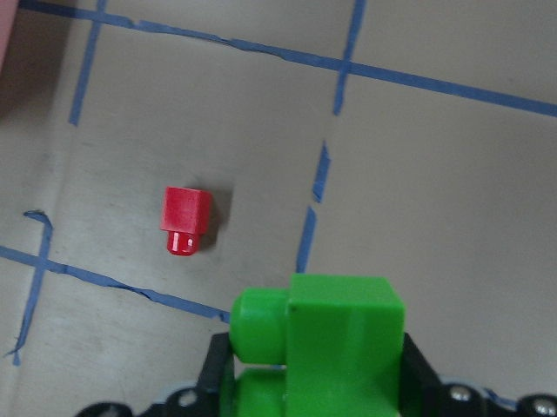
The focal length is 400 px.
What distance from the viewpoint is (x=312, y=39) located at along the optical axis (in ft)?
1.169

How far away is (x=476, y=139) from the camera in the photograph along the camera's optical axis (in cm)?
33.9

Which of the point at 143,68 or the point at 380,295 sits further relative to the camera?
the point at 143,68

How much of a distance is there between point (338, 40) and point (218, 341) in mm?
294

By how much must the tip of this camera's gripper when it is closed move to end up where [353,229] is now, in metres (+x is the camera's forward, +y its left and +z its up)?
(0.189, -0.052, 0.039)

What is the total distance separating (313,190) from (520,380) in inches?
9.13

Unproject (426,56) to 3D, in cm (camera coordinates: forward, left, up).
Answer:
(34.5, -12.4, 13.0)

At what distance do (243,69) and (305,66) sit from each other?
0.056 metres

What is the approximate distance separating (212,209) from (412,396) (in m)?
0.268

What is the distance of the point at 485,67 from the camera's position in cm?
33.9

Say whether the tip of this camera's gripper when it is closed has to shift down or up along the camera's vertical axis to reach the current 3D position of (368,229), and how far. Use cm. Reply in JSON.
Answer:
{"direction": "up", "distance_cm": 3.9}

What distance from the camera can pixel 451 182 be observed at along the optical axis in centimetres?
34.1

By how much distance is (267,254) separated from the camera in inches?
14.09

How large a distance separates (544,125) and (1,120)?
49.3 centimetres

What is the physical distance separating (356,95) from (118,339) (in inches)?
12.11

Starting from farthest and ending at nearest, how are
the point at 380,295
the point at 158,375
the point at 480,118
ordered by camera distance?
the point at 158,375 > the point at 480,118 > the point at 380,295

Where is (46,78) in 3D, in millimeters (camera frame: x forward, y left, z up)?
(386, 223, 125)

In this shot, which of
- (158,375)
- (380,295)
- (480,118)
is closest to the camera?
(380,295)

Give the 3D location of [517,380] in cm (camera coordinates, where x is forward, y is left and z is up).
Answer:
(33.2, -19.5, -14.2)

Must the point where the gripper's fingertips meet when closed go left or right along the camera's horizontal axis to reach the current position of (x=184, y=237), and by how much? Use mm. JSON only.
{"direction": "left", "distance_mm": 91}

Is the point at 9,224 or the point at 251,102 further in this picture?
the point at 9,224

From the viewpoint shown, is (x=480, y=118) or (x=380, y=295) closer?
(x=380, y=295)

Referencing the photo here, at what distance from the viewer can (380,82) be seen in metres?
0.349

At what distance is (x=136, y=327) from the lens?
37.2 centimetres

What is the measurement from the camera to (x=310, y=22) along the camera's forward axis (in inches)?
14.05

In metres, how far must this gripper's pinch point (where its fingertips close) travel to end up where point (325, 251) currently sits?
0.195

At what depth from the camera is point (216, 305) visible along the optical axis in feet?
1.191
